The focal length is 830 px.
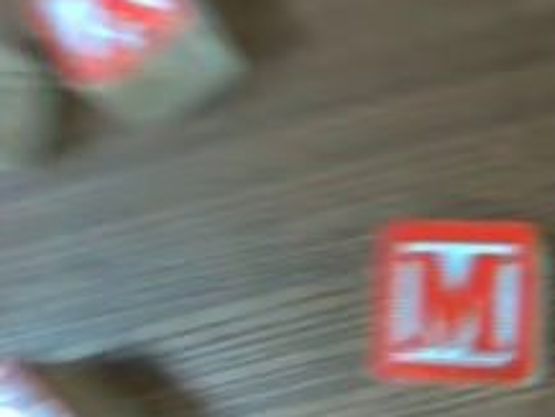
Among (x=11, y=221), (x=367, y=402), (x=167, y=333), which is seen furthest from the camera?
(x=11, y=221)

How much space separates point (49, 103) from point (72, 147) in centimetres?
1.5

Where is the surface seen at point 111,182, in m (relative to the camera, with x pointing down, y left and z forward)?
(-0.007, 0.042, 0.230)

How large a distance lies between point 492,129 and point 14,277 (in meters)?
0.13

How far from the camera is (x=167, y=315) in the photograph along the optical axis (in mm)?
215

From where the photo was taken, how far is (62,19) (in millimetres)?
208

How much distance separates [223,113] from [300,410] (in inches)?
3.11

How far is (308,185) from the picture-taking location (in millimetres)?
209

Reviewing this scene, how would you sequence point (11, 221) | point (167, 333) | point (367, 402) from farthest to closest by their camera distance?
point (11, 221), point (167, 333), point (367, 402)

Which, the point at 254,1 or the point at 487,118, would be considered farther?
the point at 254,1

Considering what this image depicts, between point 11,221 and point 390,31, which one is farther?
point 11,221

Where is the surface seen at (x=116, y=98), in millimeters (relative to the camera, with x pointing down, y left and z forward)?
(-26, 37, 208)

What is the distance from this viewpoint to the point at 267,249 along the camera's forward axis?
0.685 ft

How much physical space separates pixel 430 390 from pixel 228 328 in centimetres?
5.2

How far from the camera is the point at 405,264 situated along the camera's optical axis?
0.535ft

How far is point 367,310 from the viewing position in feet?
0.64

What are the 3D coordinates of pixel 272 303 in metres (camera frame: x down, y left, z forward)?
(0.023, 0.000, 0.205)

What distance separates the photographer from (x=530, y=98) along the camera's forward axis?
0.632 feet

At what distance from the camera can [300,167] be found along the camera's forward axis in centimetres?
21.1

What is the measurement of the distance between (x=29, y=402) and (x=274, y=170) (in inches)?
3.03

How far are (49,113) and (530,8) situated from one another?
0.13 meters

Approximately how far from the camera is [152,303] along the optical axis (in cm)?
21.7
